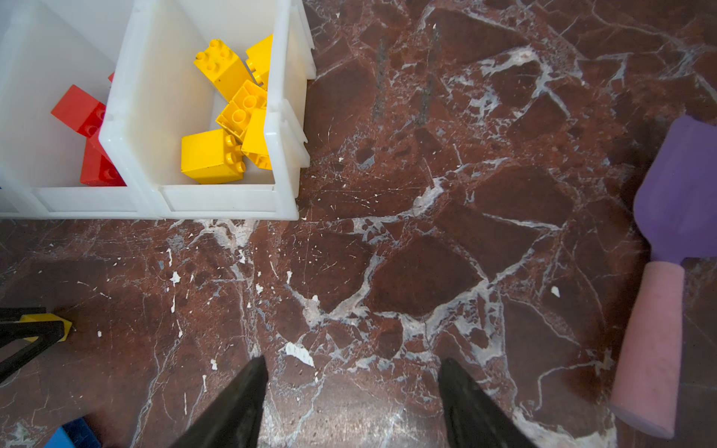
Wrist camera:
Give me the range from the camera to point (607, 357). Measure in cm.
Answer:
17.7 cm.
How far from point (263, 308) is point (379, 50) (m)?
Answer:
0.258 m.
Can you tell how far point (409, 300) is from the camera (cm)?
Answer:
20.3 cm.
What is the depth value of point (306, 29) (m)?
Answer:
0.213 m.
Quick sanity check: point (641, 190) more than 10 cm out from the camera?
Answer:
Yep.
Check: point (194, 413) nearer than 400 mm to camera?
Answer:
Yep.
